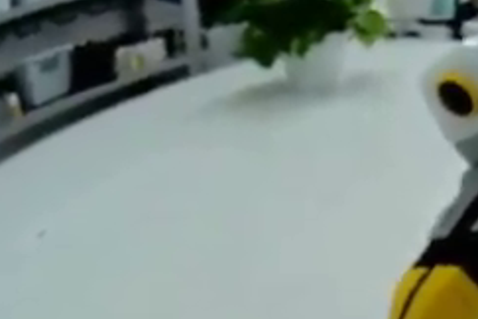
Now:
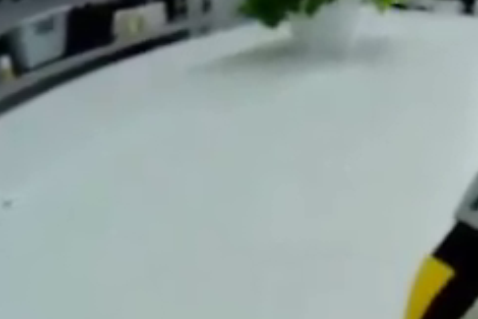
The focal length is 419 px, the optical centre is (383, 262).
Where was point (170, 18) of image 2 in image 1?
[169, 54]
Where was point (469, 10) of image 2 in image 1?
[457, 35]
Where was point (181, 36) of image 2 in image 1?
[181, 73]
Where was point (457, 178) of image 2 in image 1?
[430, 199]
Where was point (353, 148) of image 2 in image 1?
[338, 180]
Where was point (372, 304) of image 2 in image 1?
[348, 301]
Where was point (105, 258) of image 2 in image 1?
[136, 276]
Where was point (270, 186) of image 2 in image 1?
[269, 214]
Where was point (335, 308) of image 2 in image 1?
[320, 305]
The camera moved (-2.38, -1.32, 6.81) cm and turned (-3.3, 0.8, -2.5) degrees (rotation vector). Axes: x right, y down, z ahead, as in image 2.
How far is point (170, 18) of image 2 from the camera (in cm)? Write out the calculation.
Match in image 1: (169, 54)
Lens distortion: too large to triangulate
Depth ≈ 197.9 cm
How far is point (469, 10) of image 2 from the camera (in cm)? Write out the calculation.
Match in image 1: (457, 35)
Lens distortion: too large to triangulate
Depth ≈ 191.1 cm
